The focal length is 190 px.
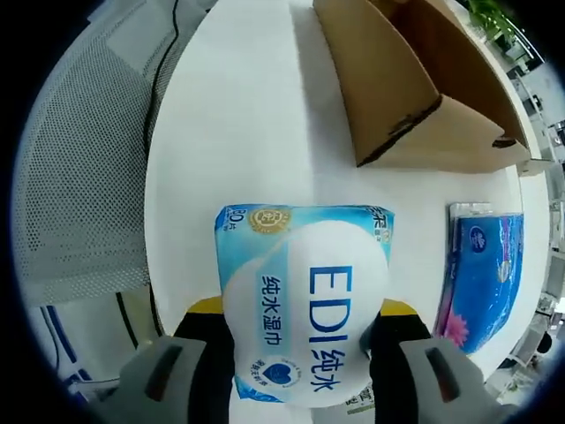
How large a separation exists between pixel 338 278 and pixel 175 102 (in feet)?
0.659

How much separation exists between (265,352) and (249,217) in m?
0.064

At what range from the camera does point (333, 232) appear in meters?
0.075

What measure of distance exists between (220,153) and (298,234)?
97 millimetres

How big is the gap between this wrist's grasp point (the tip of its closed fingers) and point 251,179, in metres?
0.092

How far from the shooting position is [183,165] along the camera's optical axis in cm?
12.6

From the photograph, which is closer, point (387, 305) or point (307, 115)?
point (387, 305)

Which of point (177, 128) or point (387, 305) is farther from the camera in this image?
point (177, 128)

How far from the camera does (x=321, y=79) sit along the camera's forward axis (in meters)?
0.133

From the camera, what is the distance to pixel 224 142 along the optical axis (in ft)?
0.421

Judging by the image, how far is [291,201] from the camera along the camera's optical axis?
128 millimetres

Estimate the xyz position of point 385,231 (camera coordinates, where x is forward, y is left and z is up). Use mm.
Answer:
(83, -43, -8)

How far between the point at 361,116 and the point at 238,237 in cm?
10.7

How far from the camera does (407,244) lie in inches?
5.00

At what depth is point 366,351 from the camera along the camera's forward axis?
0.070 meters

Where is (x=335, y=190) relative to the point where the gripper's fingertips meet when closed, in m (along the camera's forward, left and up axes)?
(0.001, -0.016, 0.074)

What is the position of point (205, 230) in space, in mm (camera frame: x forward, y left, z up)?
(125, 67, -10)

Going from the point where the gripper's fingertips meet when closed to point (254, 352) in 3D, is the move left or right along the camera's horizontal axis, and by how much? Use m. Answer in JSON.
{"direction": "left", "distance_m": 0.031}

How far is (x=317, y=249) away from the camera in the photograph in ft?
0.240

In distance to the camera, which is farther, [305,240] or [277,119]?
[277,119]

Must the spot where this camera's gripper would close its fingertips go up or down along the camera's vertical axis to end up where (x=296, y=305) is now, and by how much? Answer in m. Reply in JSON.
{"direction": "up", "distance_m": 0.019}

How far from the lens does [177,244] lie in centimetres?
12.4

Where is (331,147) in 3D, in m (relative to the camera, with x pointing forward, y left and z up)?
(0.131, -0.026, 0.052)

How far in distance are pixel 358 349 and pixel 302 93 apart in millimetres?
181

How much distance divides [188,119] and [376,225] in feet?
0.548
